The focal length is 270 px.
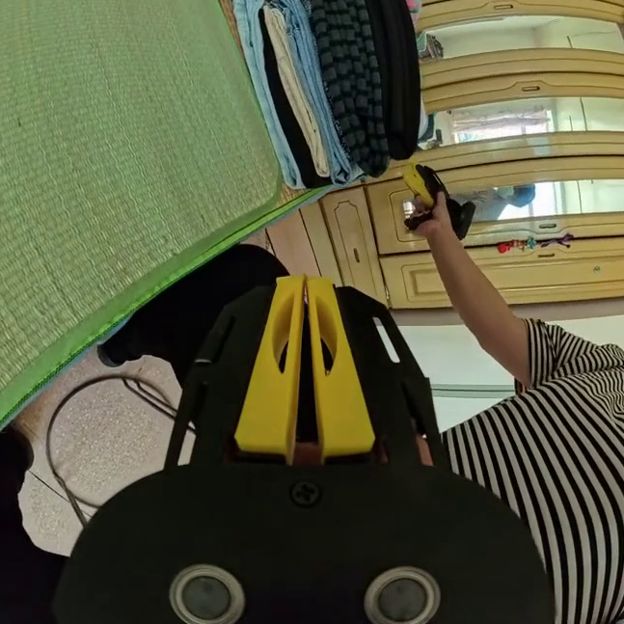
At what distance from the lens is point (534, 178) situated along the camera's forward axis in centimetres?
84.8

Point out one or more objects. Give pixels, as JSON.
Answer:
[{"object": "green woven bed mat", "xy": [50, 135]}]

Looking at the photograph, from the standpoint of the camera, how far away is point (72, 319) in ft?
0.554

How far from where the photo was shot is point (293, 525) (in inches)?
1.77

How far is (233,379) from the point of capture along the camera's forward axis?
0.078m

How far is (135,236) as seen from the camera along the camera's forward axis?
22.1 cm

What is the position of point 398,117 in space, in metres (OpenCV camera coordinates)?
(0.148, -0.321, 0.368)

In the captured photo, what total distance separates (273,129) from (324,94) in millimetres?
109

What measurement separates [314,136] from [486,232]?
108.5 centimetres

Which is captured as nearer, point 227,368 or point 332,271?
point 227,368

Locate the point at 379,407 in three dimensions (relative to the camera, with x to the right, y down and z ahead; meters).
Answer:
(0.019, 0.027, 0.073)

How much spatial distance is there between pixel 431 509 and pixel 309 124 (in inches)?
19.31

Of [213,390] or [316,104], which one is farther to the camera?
[316,104]

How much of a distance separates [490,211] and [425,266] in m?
0.441

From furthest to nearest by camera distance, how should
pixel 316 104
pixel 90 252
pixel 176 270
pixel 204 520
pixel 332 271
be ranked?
pixel 332 271
pixel 316 104
pixel 176 270
pixel 90 252
pixel 204 520

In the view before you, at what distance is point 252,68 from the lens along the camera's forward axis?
1.171 feet

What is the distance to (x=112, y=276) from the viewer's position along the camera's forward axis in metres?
0.202

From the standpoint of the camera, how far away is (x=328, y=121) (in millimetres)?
391
